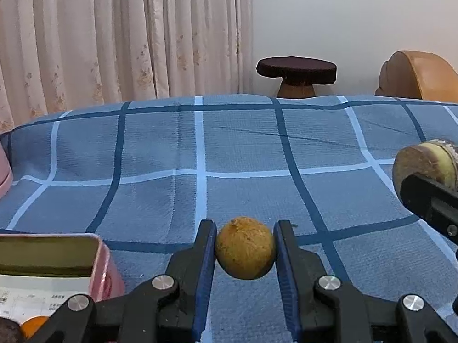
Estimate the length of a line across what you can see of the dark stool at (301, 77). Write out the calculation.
True span ≈ 51.2 cm
Endpoints: (267, 77), (336, 77)
Span in the image = 336 - 267 = 69 px
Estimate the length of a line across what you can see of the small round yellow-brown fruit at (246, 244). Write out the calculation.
True span ≈ 2.6 cm
Endpoints: (246, 216), (246, 280)
Span in the image = 280 - 216 = 64 px
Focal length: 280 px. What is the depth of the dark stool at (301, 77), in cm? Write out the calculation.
Depth = focal length * true span / span in the image = 280 * 51.2 / 69 = 207.8 cm
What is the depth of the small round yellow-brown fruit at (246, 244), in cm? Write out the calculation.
Depth = focal length * true span / span in the image = 280 * 2.6 / 64 = 11.4 cm
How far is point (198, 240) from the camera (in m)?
0.10
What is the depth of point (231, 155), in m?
0.33
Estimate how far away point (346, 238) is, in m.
0.22
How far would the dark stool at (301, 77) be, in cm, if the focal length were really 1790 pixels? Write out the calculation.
Depth = focal length * true span / span in the image = 1790 * 51.2 / 69 = 1328.2 cm
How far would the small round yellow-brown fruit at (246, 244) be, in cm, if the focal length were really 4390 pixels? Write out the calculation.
Depth = focal length * true span / span in the image = 4390 * 2.6 / 64 = 178.3 cm
